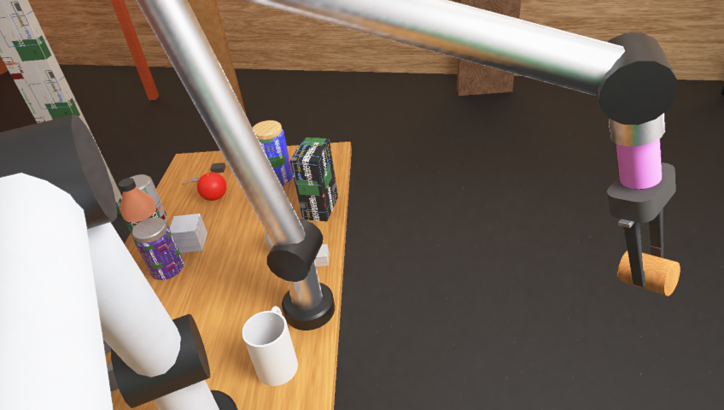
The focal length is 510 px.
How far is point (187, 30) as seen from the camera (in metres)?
0.64

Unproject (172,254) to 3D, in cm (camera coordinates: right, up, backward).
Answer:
(-38.5, -10.2, -103.8)

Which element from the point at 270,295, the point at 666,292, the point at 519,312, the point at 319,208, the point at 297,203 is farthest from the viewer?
the point at 519,312

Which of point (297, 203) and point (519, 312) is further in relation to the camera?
point (519, 312)

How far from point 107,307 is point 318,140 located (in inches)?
27.55

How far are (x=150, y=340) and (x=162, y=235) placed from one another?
47.8cm

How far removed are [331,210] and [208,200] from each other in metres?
0.31

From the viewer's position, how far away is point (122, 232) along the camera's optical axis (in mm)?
2362

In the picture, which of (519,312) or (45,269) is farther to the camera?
(519,312)

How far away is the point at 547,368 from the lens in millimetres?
1607

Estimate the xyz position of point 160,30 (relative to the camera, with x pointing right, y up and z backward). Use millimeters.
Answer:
(-250, 216, -631)

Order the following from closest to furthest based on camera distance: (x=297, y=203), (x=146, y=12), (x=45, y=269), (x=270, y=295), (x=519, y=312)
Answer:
(x=45, y=269) → (x=146, y=12) → (x=270, y=295) → (x=297, y=203) → (x=519, y=312)

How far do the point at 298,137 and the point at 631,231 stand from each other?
7.938 feet

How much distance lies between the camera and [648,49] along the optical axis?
526 mm

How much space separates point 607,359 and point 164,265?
1.36 m

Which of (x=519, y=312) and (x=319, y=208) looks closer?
(x=319, y=208)

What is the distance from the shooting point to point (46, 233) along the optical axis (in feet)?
1.06

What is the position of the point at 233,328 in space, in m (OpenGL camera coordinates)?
(-0.237, -0.228, -0.941)

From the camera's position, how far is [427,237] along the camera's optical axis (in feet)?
7.03

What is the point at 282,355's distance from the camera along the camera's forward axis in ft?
2.63

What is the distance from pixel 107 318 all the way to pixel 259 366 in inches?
13.97

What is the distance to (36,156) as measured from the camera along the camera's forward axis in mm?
360

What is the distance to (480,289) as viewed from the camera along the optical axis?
1890 millimetres
